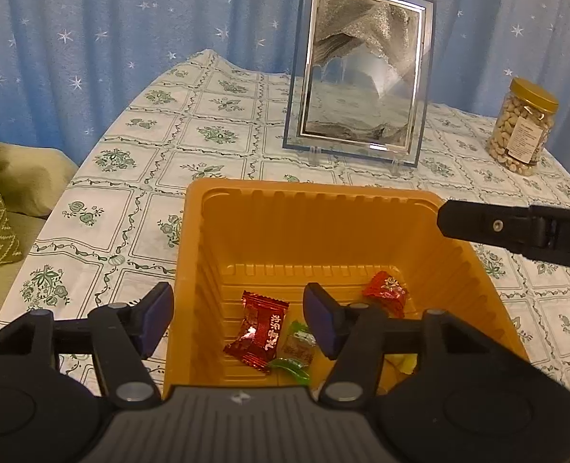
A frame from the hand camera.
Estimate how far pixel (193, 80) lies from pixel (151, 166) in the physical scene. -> I get 24.9 cm.
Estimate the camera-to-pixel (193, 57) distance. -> Roughly 58.3 cm.
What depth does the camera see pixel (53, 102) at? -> Depth: 69.0 cm.
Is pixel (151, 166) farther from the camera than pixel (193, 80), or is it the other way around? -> Pixel (193, 80).
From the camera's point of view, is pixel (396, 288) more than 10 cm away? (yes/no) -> Yes.
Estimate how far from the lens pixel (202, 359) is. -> Around 17.6 cm.
